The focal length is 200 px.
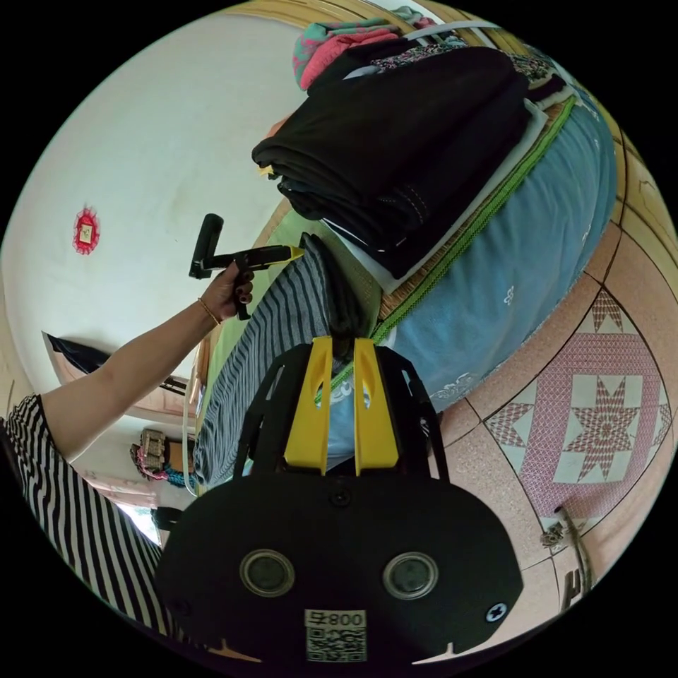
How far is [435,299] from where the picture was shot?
22.9cm

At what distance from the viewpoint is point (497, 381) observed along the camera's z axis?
643mm

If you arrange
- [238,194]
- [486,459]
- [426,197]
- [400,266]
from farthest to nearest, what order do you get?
[238,194] > [486,459] > [400,266] > [426,197]

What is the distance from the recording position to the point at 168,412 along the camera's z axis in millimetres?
2011

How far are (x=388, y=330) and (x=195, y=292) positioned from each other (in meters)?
1.450

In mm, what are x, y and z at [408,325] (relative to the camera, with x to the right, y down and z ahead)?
(84, -26, 249)

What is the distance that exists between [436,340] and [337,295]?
155 millimetres

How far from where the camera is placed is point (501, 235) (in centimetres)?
17.9

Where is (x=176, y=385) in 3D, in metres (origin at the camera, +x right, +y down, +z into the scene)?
(-1.643, 0.390, 1.534)

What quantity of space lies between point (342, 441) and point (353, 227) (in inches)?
14.63

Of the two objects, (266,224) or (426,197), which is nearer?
(426,197)

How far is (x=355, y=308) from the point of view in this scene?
0.923 ft

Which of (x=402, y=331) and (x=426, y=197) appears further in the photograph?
(x=402, y=331)

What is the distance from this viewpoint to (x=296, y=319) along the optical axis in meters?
0.387

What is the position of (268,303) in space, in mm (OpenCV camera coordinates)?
(-210, -118, 524)

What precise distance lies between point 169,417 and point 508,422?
3.440 m

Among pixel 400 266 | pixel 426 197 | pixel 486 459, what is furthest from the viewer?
pixel 486 459

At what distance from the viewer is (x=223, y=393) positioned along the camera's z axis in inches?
27.86

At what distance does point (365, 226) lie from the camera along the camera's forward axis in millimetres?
195

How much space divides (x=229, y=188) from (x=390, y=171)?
4.062 feet

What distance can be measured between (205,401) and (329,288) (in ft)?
4.256

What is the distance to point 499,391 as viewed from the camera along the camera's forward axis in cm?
62.7

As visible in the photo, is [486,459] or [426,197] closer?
[426,197]
